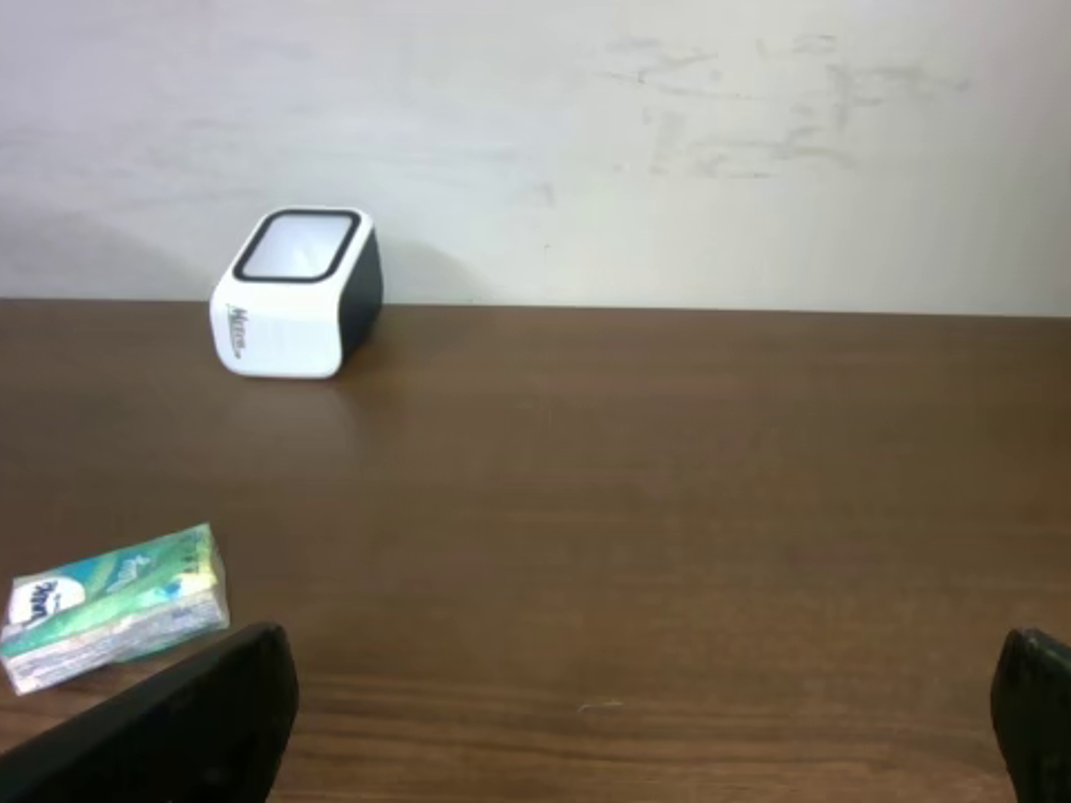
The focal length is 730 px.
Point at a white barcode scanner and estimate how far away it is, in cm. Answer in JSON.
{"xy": [297, 297], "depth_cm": 48.7}
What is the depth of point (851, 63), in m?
0.532
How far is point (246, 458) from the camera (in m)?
0.426
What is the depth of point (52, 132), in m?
0.570
